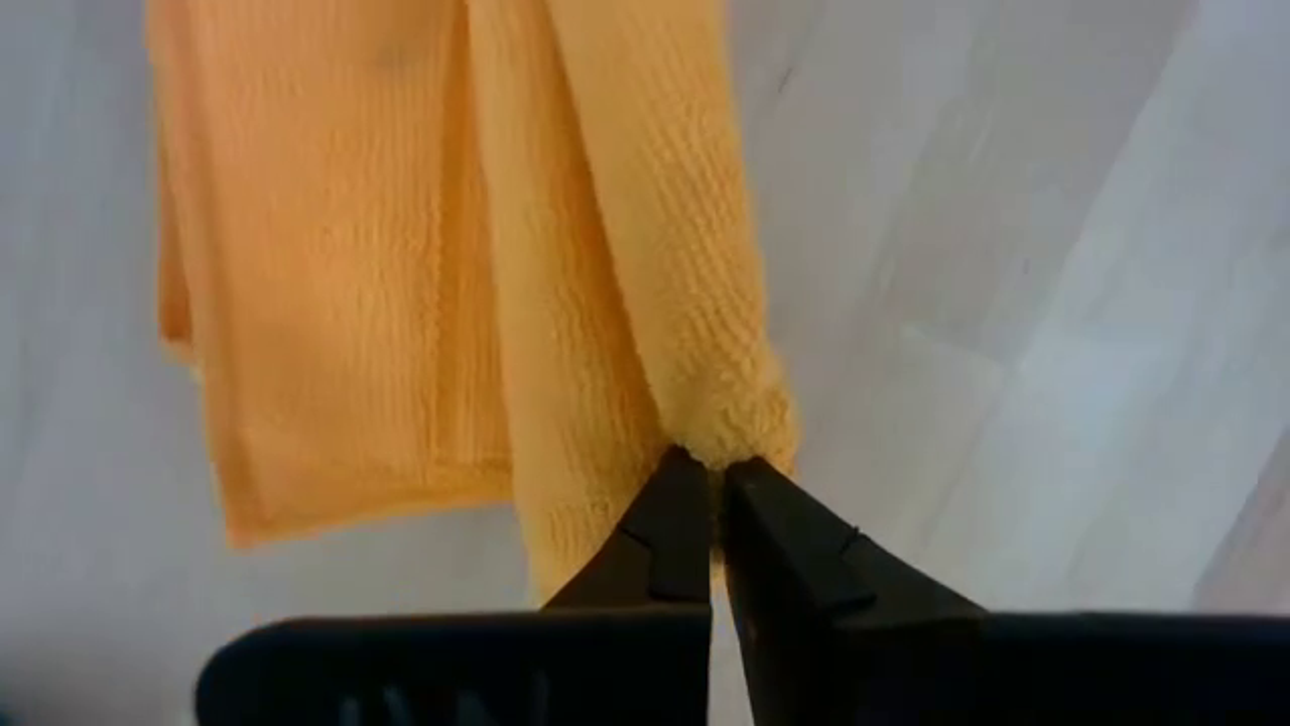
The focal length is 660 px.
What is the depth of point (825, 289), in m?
0.140
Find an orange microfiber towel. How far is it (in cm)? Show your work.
Location: (464, 305)
Endpoints: (160, 296), (762, 296)
Size in pixels = 762 - 160 = 602 px
True size: about 10.2 cm
Depth = focal length * true size / size in pixels = 660 * 10.2 / 602 = 11.2 cm
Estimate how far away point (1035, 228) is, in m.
0.148
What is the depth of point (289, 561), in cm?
12.7
